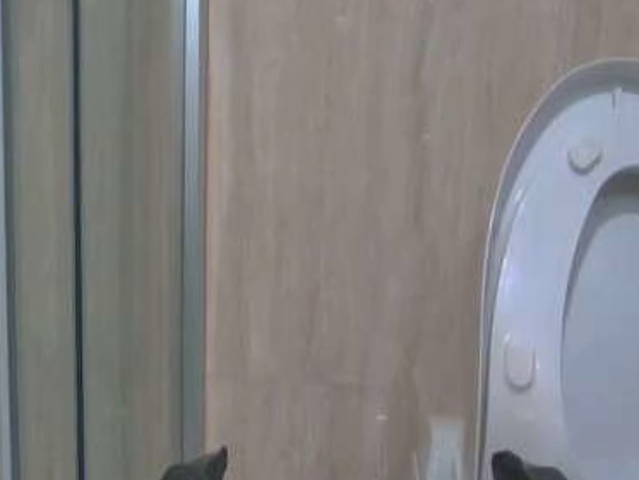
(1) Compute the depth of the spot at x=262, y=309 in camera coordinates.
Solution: 976 millimetres
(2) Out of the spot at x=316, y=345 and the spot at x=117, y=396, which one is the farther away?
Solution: the spot at x=316, y=345
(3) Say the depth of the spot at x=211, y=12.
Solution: 951 millimetres
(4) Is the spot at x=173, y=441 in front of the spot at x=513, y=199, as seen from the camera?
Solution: no
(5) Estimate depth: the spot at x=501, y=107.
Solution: 939 millimetres
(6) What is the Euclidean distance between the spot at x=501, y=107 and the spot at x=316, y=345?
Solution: 440 millimetres
